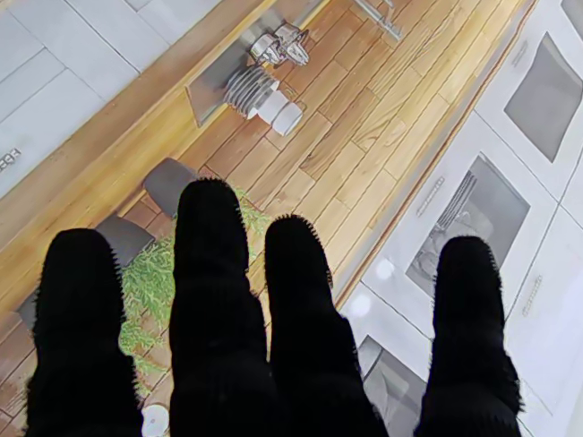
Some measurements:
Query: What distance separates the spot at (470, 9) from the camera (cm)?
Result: 72.8 centimetres
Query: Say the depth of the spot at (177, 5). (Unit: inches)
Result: 22.2 inches
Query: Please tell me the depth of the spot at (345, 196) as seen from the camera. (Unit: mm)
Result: 597 millimetres
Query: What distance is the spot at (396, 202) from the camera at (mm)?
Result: 615 millimetres
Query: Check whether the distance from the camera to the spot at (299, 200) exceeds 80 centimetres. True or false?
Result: false
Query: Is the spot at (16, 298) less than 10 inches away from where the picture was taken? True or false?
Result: false
